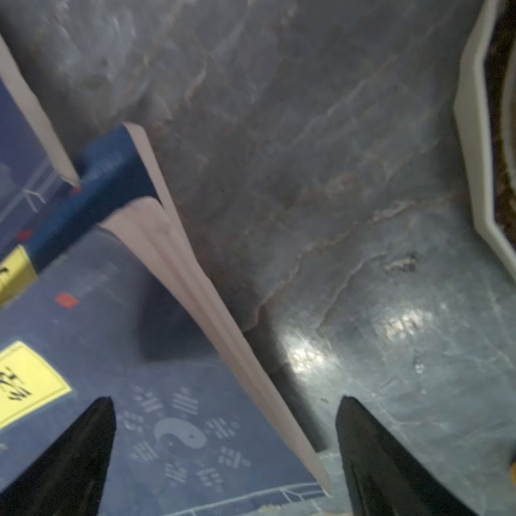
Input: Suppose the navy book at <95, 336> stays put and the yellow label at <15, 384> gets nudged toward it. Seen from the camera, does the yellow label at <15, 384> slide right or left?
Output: right
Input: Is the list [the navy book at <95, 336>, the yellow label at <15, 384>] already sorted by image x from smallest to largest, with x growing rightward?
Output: no
